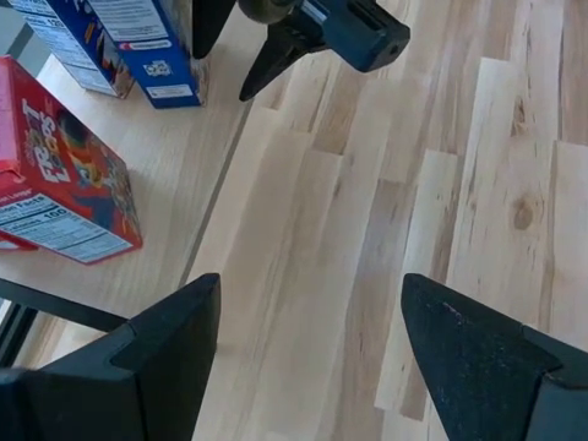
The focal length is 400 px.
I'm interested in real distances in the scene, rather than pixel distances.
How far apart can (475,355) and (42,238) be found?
230 millimetres

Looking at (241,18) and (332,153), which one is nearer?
(241,18)

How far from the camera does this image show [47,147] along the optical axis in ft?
0.64

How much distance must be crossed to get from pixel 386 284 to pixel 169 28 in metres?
0.30

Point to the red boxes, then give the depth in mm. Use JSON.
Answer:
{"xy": [21, 159], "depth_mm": 172}

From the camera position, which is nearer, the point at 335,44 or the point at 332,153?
the point at 335,44

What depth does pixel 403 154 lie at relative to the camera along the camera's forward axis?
0.46 metres

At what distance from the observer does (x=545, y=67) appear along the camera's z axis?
48.5cm

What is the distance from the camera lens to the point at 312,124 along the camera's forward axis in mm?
479

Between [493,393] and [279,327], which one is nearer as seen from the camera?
[493,393]

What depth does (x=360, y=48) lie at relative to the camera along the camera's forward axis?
201 millimetres

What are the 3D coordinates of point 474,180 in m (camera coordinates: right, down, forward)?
(0.197, -0.043, 0.439)

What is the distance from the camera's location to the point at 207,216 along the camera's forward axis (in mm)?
290

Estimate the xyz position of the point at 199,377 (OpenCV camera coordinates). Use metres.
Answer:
(-0.021, 0.034, 0.086)

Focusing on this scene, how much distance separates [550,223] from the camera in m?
0.42

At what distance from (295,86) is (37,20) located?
0.30 metres

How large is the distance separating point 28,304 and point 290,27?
0.23m

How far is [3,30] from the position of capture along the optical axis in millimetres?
1793
